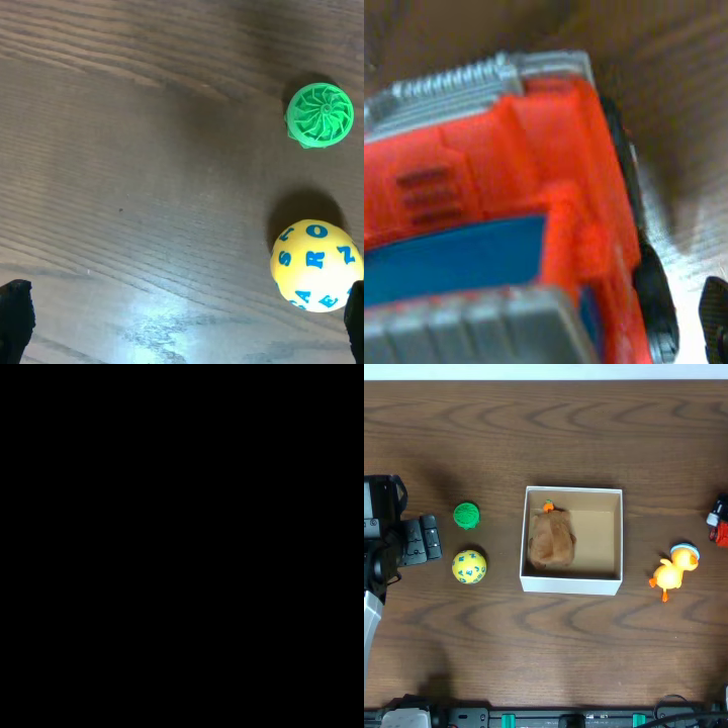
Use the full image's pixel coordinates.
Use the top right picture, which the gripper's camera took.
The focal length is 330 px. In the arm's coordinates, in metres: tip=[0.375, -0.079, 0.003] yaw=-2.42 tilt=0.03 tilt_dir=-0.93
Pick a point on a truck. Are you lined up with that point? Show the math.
Truck: at (478, 213)
Where the gripper would land: (555, 264)
Offset right in the image ≈ -0.014 m
Offset up in the image ≈ 0.040 m
Image right, in the arm's axes = (cos(yaw), sin(yaw)) = (cos(-2.42), sin(-2.42)) = (-0.751, -0.661)
Image up, in the arm's axes = (-sin(yaw), cos(yaw)) = (0.661, -0.751)
Move = offset right × image right + offset up × image up = -0.014 × (-0.751, -0.661) + 0.040 × (0.661, -0.751) = (0.037, -0.021) m
Target = tip + move = (0.375, -0.079) + (0.037, -0.021) = (0.412, -0.100) m
Length of the move = √(0.037² + (-0.021)²) = 0.043 m
Lined up (within 0.02 m)? 0.043 ≥ 0.02, so no
